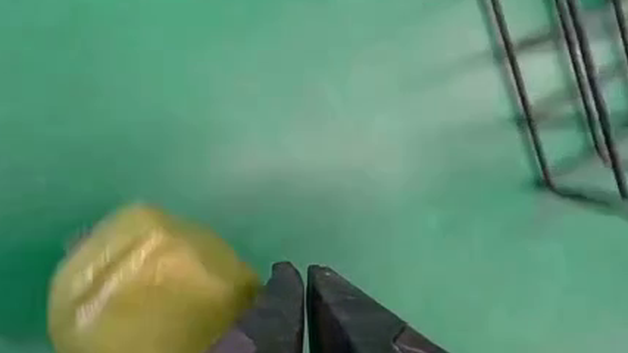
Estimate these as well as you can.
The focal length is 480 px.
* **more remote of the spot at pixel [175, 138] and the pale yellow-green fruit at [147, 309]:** The spot at pixel [175, 138]
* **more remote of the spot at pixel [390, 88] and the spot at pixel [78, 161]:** The spot at pixel [390, 88]
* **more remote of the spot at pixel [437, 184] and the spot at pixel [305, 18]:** The spot at pixel [437, 184]
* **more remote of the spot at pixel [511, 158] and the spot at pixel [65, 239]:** The spot at pixel [511, 158]
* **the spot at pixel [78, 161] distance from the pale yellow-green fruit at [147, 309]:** 5 centimetres
